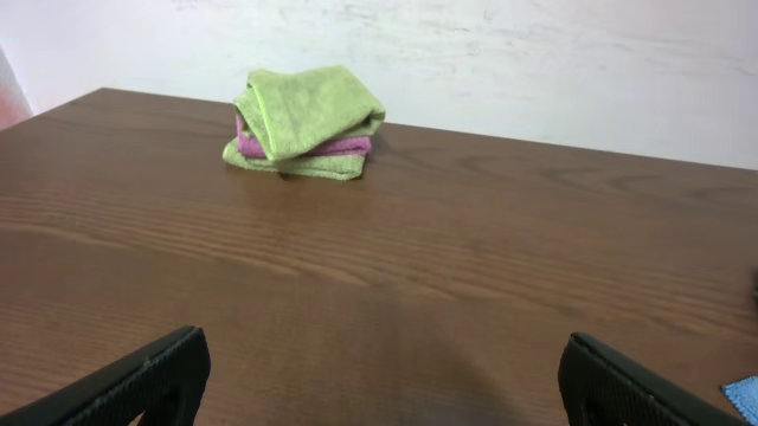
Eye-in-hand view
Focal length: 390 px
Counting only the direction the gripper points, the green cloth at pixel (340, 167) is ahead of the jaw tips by 37 centimeters.
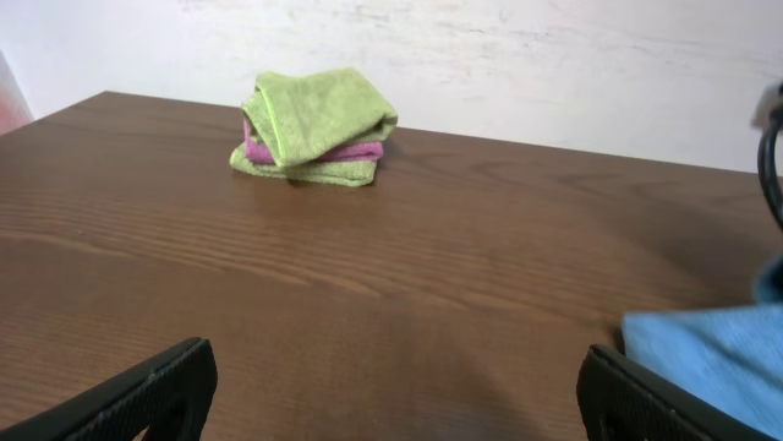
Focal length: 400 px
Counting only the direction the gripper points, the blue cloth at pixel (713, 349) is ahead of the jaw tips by 16 centimeters.
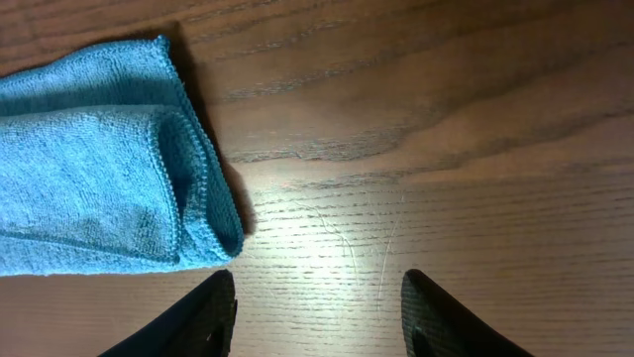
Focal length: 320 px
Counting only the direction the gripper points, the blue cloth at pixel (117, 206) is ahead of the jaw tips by 7 centimeters.
